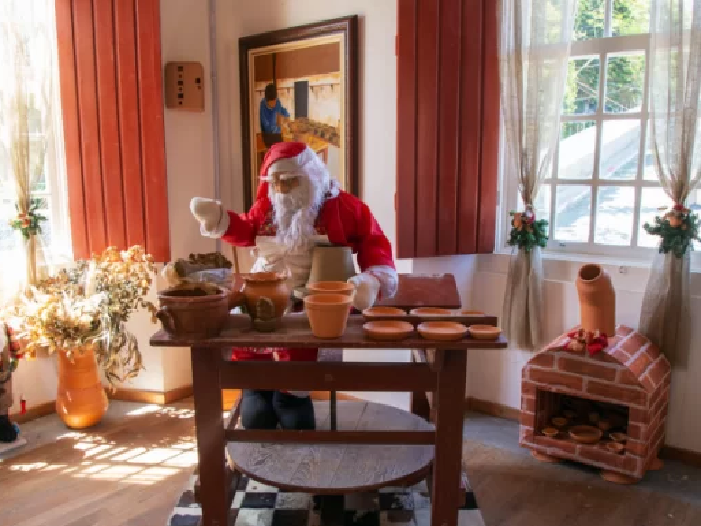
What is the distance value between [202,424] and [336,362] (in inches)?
18.5

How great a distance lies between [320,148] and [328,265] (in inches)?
56.2

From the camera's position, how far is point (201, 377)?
180cm

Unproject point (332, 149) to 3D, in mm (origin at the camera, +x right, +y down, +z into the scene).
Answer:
(-99, -628, 3232)

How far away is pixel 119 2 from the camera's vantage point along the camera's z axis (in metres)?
2.96

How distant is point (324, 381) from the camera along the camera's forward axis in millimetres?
1782

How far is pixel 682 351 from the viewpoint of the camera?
8.60 ft

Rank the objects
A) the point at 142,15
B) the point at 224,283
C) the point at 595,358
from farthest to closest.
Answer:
the point at 142,15 > the point at 595,358 > the point at 224,283

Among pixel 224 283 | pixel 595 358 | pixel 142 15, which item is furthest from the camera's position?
pixel 142 15

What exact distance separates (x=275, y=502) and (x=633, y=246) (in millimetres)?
2044

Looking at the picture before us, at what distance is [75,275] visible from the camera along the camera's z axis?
3068 millimetres

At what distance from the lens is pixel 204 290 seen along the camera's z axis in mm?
1721

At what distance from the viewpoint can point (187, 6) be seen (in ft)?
10.6

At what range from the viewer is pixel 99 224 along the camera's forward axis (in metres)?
3.19

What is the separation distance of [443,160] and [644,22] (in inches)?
43.1

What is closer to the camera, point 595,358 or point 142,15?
point 595,358

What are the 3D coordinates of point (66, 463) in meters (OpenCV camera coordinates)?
(-1.33, 0.94, 2.72)

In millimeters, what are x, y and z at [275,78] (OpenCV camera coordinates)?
(-435, -1066, 3371)

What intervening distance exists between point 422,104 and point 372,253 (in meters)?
1.05

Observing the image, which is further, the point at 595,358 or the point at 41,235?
the point at 41,235

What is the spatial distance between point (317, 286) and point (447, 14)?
1731 mm

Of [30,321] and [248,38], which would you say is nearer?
[30,321]

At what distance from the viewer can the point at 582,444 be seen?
2.61 metres
